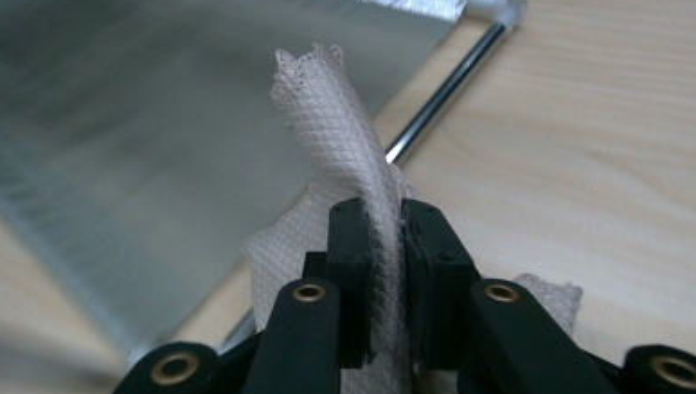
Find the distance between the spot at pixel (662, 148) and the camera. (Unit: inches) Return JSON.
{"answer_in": 6.9}
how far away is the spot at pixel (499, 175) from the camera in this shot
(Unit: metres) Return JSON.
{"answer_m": 0.180}
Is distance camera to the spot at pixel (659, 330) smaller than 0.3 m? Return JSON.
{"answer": true}
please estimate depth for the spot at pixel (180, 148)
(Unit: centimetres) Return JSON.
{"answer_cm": 22.1}
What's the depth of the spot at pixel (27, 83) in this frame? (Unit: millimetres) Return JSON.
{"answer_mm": 284}
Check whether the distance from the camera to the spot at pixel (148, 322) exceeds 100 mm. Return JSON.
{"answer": true}
